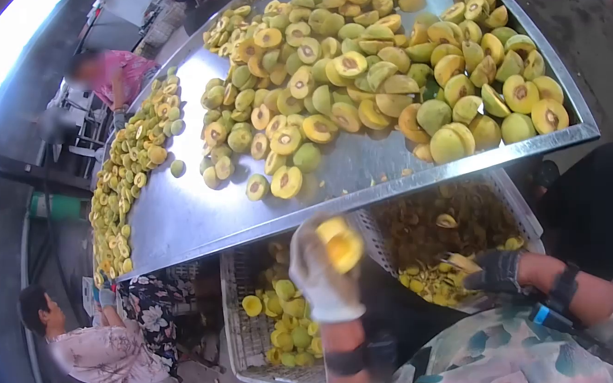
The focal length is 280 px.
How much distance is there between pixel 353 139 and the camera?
0.519 meters

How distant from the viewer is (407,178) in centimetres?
40.6

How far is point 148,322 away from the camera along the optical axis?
0.824 m

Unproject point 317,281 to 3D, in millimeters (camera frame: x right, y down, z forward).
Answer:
(11, 101, 307)

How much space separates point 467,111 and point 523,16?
0.251 meters

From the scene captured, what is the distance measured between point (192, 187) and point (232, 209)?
0.221 metres

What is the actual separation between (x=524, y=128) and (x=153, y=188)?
3.793 feet

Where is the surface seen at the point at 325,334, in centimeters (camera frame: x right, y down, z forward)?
(2.0, 18.0, 32.5)

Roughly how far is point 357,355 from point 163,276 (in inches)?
33.04

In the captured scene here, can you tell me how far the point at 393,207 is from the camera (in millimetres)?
735

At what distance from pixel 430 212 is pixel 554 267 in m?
0.400

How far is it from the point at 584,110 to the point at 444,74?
243mm

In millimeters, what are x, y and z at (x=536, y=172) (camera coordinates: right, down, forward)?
(623, -70, 590)

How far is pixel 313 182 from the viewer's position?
22.74 inches

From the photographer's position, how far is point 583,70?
1.661 feet

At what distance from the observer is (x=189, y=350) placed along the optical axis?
1.092 m

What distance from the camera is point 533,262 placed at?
0.897 ft

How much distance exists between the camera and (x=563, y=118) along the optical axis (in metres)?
0.284
